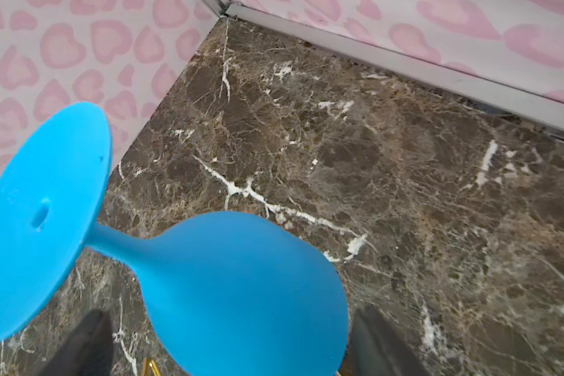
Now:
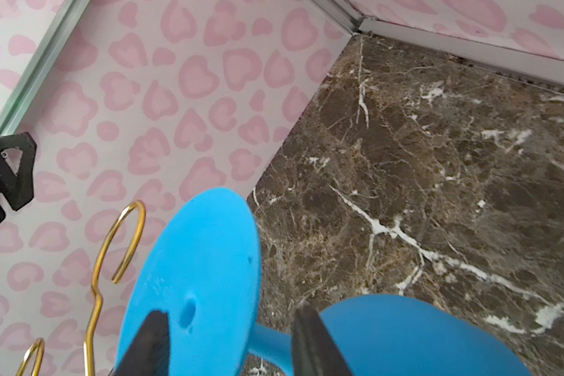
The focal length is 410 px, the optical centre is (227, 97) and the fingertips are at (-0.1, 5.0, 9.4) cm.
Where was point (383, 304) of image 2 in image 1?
[225, 218]
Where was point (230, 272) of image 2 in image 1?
[82, 172]
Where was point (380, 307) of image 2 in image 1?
[223, 218]
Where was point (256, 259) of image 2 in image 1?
[107, 158]
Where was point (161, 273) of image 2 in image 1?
[16, 184]
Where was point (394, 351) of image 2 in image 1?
[231, 247]
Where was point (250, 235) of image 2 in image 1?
[105, 141]
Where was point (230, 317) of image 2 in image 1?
[77, 209]
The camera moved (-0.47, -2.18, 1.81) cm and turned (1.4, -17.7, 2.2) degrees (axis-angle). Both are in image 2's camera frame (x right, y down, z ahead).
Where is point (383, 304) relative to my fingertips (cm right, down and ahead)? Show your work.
Same point in image 1: (225, 218)
Lens distortion: small
Without the rotation = (225, 218) rotated by (-1.4, 17.7, -2.2) degrees = (361, 233)
Disparity in y = 233 − 304 = -71 px
Pixels from centre = 233 − 97 = 136 px
Depth = (focal length × move down − pixels from centre × move ahead) ÷ disparity = (410 × (-2.18) − 136 × 1.81) ÷ (-71) = (-893.8 − 246.16) ÷ (-71) = -1139.96 ÷ (-71) = 16.1 cm
Right of the camera ≈ 6.1 cm
Down from the camera ≈ 7.6 cm
Offset = (right, down, depth) − fingertips = (6.1, 7.6, 16.1) − (-0.1, 5.0, 9.4) = (6.2, 2.6, 6.7) cm
Is that point where the fingertips would close? no
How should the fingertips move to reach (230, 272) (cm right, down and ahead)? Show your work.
Same point in image 1: (82, 172)
Lens distortion: small
Without the rotation = (82, 172) rotated by (-1.4, 17.7, -2.2) degrees = (217, 181)
Disparity in y = 181 − 272 = -91 px
Pixels from centre = 181 − 97 = 84 px
Depth = (focal length × move down − pixels from centre × move ahead) ÷ disparity = (410 × (-2.18) − 84 × 1.81) ÷ (-91) = (-893.8 − 152.04) ÷ (-91) = -1045.84 ÷ (-91) = 11.5 cm
Right of the camera ≈ 0.1 cm
Down from the camera ≈ 4.6 cm
Offset = (right, down, depth) − fingertips = (0.1, 4.6, 11.5) − (-0.1, 5.0, 9.4) = (0.2, -0.4, 2.1) cm
Is that point where the fingertips would close? no
